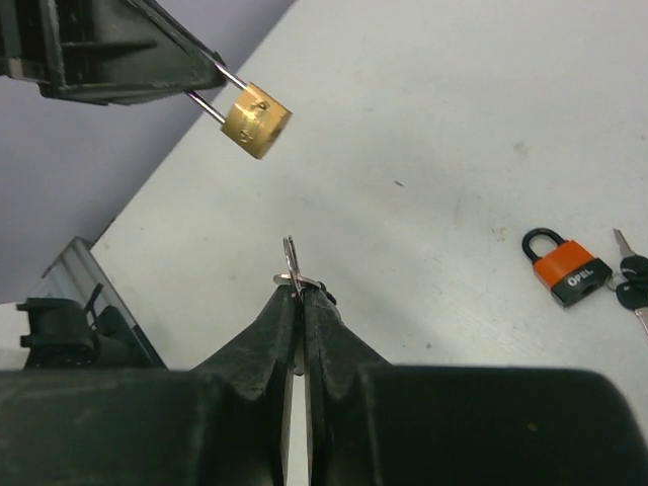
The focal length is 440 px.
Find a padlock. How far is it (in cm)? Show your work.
Pixel: (571, 272)
Edge pixels: (538, 228), (590, 292)
Size in the image = sqrt((590 - 538)^2 + (292 - 228)^2) = 82 px
Actual size: about 7.2 cm
Distance from the camera = focal length * actual size / size in the image = 440 * 7.2 / 82 = 38.6 cm
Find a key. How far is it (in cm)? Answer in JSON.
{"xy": [634, 298], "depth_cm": 34.6}
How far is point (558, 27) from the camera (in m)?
0.49
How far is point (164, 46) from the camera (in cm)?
21.5
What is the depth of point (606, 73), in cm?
43.8
